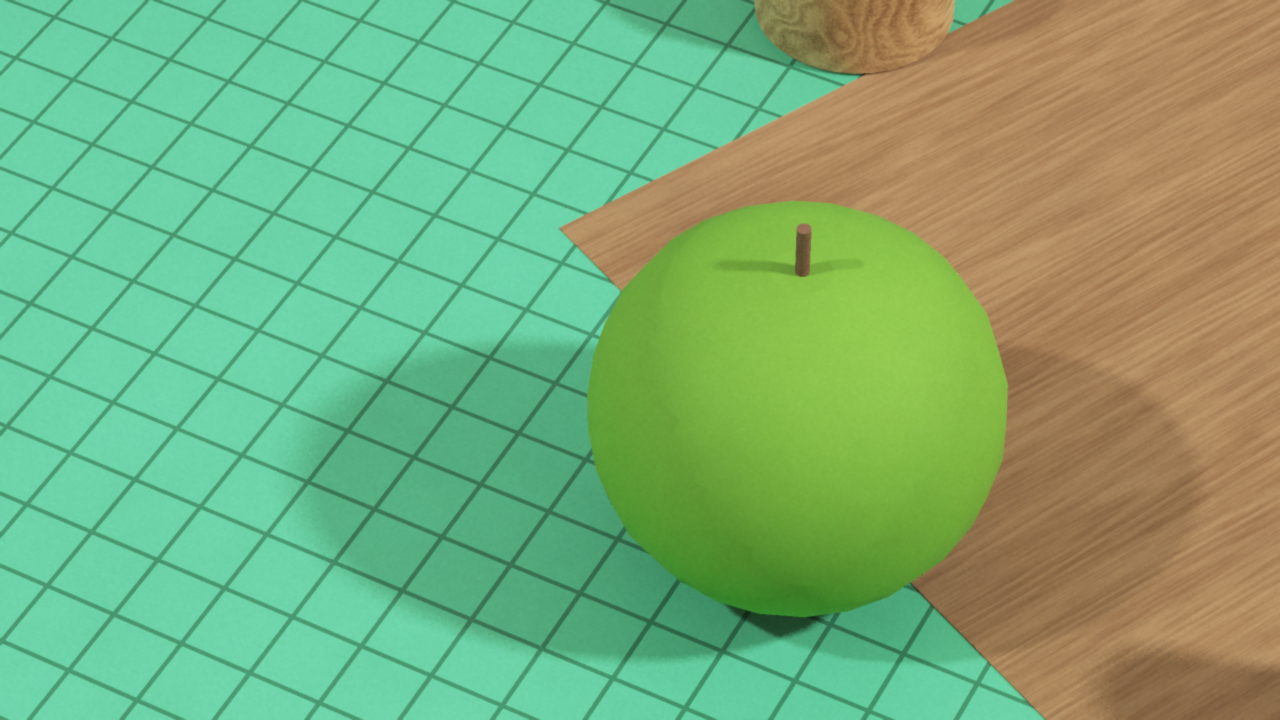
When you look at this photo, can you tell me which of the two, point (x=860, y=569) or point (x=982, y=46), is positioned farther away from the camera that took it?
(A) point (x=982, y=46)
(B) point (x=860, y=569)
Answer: A
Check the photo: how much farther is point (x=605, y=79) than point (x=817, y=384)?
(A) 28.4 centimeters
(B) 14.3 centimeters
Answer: B
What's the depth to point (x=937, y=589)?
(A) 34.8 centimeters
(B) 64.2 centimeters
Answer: B
